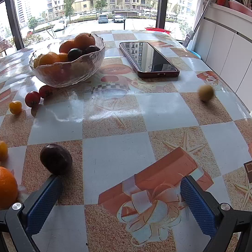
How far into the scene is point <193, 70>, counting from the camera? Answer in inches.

9.5 in

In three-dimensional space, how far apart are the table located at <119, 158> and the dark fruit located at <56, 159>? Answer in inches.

2.2 in

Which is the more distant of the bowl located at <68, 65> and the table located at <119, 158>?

The bowl

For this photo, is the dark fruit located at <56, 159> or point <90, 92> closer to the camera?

The dark fruit located at <56, 159>

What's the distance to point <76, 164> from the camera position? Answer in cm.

11.9 cm

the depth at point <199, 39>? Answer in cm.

136.4 cm

